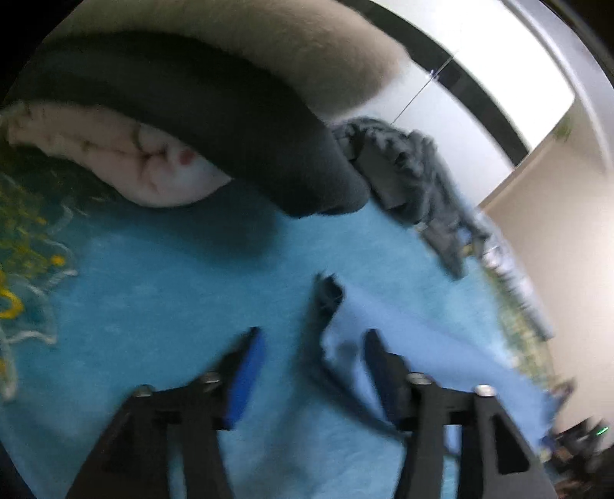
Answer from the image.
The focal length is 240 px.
Prompt: The surface at (162,121) — depth?
A. 5.6 inches B. 2.8 inches
Response: B

Prompt: Estimate the distance between the camera and the surface at (125,370).
A. 5.5 inches B. 2.9 inches
Response: B

Prompt: Let me know the depth of the surface at (287,409).
A. 4.2 inches B. 6.1 inches
Response: A

Prompt: How do the surface at (404,258) and the surface at (342,188) compare, which is closer to the camera?
A. the surface at (342,188) B. the surface at (404,258)
Response: A

Prompt: Camera-to-surface at (357,344) range?
A. 5.7 inches B. 2.7 inches C. 12.4 inches D. 1.2 inches
Response: A

Prompt: Give me the range from the camera to the surface at (258,301).
A. 2.7 inches B. 5.4 inches
Response: B

